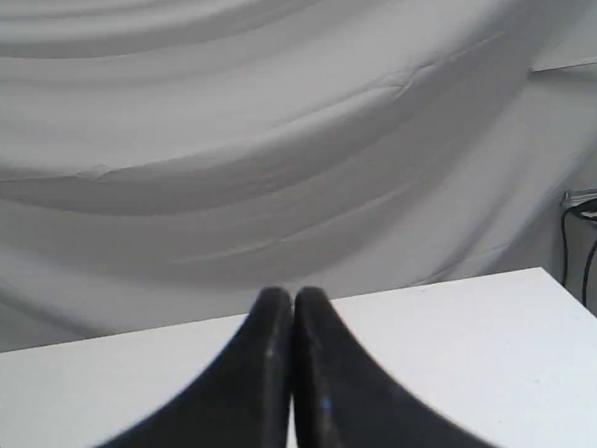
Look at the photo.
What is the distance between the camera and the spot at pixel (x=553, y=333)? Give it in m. approx. 0.549 m
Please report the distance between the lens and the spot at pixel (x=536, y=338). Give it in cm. approx. 54.6 cm
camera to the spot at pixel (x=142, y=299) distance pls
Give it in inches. approx. 47.9 in
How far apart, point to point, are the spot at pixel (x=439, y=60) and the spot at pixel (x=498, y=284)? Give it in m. approx. 0.482 m
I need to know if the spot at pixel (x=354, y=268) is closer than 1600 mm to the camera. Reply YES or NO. YES
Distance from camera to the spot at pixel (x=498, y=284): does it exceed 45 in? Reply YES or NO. NO
